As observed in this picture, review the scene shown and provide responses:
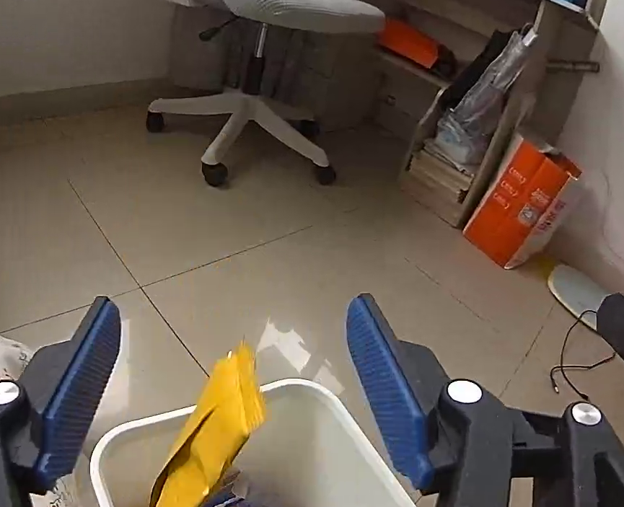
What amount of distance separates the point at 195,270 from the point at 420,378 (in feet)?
2.55

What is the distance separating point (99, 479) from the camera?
26.2 centimetres

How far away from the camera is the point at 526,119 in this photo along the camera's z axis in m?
1.13

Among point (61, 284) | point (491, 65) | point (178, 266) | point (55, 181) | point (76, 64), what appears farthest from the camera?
point (76, 64)

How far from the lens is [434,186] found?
1.26 meters

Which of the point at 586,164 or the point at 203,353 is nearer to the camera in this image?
the point at 203,353

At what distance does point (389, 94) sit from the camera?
64.55 inches

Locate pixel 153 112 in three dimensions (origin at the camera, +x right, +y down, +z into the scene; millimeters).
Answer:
(-453, -405, 1179)

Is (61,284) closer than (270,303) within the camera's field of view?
Yes

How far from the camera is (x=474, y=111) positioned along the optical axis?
1065 millimetres

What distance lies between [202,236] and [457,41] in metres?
1.08

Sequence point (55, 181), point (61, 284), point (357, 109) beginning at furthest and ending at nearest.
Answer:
1. point (357, 109)
2. point (55, 181)
3. point (61, 284)

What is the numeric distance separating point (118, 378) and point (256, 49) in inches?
36.19

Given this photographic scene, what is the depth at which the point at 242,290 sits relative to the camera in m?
0.83

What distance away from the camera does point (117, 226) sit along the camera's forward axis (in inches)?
33.66

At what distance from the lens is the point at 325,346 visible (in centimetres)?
78.8

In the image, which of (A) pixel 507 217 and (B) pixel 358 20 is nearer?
(B) pixel 358 20

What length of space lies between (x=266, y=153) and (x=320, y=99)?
327 mm

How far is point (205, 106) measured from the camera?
1.19 metres

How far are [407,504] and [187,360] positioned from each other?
1.491ft

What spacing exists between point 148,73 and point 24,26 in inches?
17.83

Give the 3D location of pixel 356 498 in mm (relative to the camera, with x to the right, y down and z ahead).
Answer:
(50, 227, 367)

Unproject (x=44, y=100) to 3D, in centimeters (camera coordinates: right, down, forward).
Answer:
(-76.8, -43.3, 106.4)
